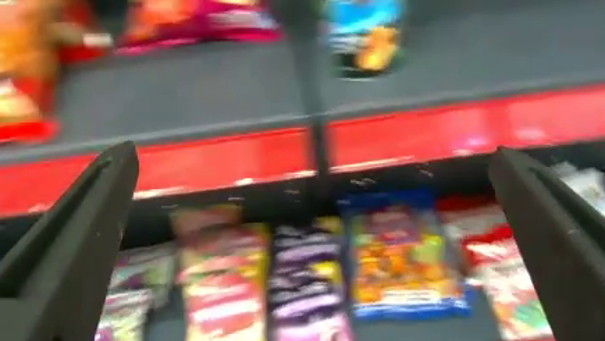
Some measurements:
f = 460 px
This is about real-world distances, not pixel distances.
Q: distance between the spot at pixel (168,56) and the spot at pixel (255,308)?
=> 389 mm.
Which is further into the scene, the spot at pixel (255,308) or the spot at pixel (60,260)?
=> The spot at pixel (255,308).
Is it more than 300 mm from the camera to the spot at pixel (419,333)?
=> Yes.
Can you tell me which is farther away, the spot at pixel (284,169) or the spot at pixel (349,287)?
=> The spot at pixel (349,287).
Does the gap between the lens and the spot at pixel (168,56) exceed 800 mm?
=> No.
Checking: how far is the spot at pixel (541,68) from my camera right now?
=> 356 mm.
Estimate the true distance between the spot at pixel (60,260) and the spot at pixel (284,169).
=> 268 mm.
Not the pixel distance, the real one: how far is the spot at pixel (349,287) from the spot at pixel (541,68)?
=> 443 mm.
